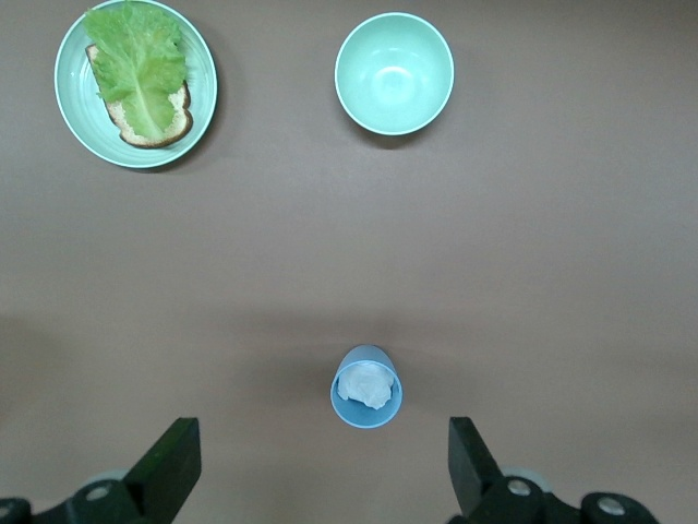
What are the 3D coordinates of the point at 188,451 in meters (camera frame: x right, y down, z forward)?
(-0.055, 0.062, 0.140)

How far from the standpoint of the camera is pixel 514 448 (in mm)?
578

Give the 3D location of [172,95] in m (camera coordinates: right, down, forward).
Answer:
(-0.224, -0.213, 0.523)

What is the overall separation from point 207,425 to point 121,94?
0.44 m

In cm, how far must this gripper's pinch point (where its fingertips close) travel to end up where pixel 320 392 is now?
42.8

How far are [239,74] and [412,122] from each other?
22.8cm

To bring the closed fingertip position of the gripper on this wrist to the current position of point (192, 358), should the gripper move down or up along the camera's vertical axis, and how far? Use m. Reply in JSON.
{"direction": "down", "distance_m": 0.063}

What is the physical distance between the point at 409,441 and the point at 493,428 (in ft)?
0.38

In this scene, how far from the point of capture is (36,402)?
587mm

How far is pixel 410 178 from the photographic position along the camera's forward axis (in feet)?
1.78

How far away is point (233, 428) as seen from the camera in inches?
23.02

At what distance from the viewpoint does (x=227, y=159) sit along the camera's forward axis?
545 millimetres

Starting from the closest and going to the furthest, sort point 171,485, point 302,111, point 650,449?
point 171,485 < point 302,111 < point 650,449

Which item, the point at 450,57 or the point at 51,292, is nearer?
the point at 450,57

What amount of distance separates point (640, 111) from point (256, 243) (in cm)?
51.6

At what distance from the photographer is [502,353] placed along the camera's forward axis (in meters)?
0.56

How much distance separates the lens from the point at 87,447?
1.946 ft

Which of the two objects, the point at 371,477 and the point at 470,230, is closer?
the point at 470,230

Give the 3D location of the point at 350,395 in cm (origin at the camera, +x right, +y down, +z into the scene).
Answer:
(-0.2, 15.7, 51.5)

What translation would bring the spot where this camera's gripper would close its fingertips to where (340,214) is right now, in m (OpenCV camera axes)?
(-0.005, -0.130, 0.385)

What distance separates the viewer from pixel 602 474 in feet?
1.90

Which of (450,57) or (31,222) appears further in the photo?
(31,222)

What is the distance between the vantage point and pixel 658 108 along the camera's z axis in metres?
0.53

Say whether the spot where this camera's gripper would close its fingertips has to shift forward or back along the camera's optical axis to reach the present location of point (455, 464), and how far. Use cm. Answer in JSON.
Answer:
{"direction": "back", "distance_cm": 2.4}

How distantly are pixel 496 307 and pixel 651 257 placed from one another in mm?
210

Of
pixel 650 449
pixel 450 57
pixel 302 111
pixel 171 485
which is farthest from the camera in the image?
pixel 650 449

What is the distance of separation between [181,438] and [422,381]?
0.47 meters
